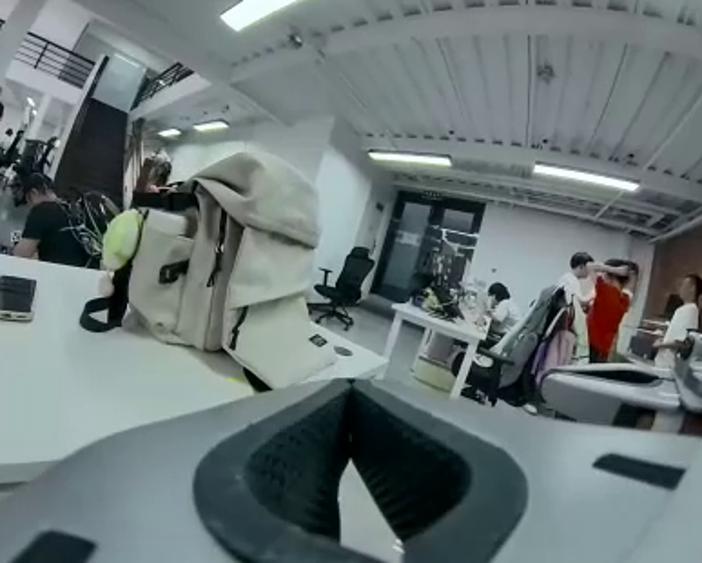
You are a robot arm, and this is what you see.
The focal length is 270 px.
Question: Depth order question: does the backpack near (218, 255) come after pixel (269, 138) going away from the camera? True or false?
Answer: false

